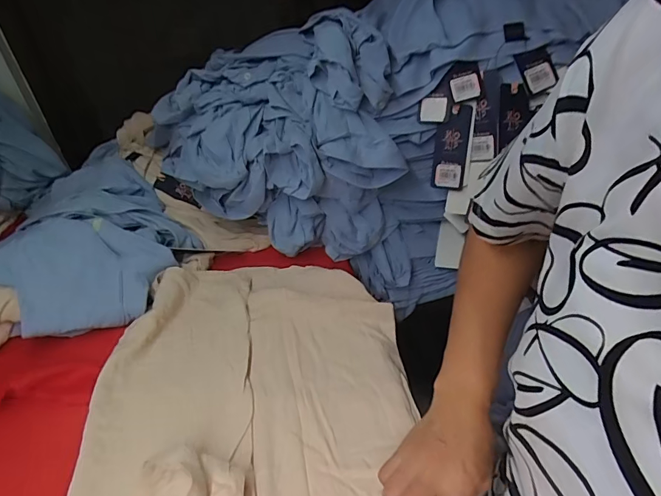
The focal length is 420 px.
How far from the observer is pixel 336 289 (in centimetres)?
58.5

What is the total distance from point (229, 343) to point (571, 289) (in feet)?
1.349

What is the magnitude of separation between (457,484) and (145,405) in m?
0.323

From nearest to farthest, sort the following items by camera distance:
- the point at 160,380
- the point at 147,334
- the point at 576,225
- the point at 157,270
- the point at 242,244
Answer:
the point at 576,225 → the point at 160,380 → the point at 147,334 → the point at 157,270 → the point at 242,244

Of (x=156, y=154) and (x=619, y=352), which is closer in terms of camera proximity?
(x=619, y=352)

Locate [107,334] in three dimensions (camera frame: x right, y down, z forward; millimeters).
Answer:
(-292, 112, 550)

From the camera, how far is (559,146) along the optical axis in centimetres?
25.9

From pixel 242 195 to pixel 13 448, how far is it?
0.393 meters

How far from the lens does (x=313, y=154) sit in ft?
1.847

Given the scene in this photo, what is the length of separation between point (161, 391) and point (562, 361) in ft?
1.345

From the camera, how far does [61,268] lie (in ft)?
1.798

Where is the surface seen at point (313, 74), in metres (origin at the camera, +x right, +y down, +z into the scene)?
(-0.022, -0.228, 0.553)

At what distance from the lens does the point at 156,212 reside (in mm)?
669

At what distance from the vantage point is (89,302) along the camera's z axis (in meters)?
0.542

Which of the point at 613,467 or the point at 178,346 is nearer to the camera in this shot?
the point at 613,467

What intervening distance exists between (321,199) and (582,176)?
0.417m

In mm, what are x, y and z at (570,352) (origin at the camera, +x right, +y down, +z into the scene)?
(121, 53, 212)

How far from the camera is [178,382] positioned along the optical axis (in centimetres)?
48.0

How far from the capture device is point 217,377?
1.607 feet

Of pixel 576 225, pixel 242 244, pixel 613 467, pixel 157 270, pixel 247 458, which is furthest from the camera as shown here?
pixel 242 244

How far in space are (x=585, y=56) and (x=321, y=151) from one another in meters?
0.375

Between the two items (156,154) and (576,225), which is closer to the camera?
(576,225)

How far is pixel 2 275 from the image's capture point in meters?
0.526
